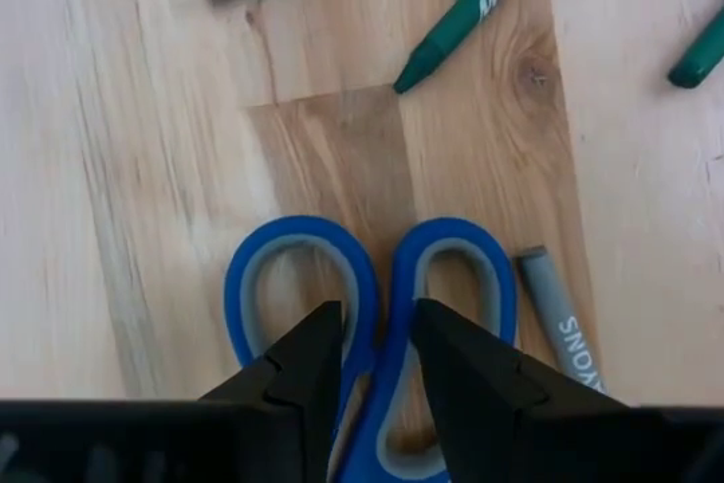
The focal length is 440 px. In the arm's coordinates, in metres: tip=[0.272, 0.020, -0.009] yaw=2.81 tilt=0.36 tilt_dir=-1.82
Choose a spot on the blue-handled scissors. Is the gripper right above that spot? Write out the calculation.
Blue-handled scissors: pixel (368, 283)
Spot straight below the gripper: (383, 321)
Offset right in the image ≈ -0.004 m
Offset up in the image ≈ 0.010 m
Image right, in the arm's axes = (cos(yaw), sin(yaw)) = (cos(2.81), sin(2.81)) = (-0.946, 0.326)
Image up, in the arm's axes = (-sin(yaw), cos(yaw)) = (-0.326, -0.946)
Move = offset right · image right + offset up · image up = -0.004 · (-0.946, 0.326) + 0.010 · (-0.326, -0.946) = (0.001, -0.011) m
Goal = tip + move = (0.272, 0.020) + (0.001, -0.011) = (0.273, 0.009) m
Distance to move = √(0.001² + (-0.011)²) = 0.011 m
Lined up (within 0.02 m)? 0.011 < 0.02, so yes
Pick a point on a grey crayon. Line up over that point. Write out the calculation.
Grey crayon: pixel (555, 337)
Spot straight below the gripper: (383, 321)
Offset right in the image ≈ 0.044 m
Offset up in the image ≈ -0.004 m
Image right, in the arm's axes = (cos(yaw), sin(yaw)) = (cos(2.81), sin(2.81)) = (-0.946, 0.326)
Image up, in the arm's axes = (-sin(yaw), cos(yaw)) = (-0.326, -0.946)
Move = offset right · image right + offset up · image up = 0.044 · (-0.946, 0.326) + (-0.004) · (-0.326, -0.946) = (-0.040, 0.018) m
Goal = tip + move = (0.272, 0.020) + (-0.040, 0.018) = (0.232, 0.038) m
Distance to move = √((-0.040)² + 0.018²) = 0.044 m
Lined up to begin with (within 0.02 m)? 0.044 ≥ 0.02, so no
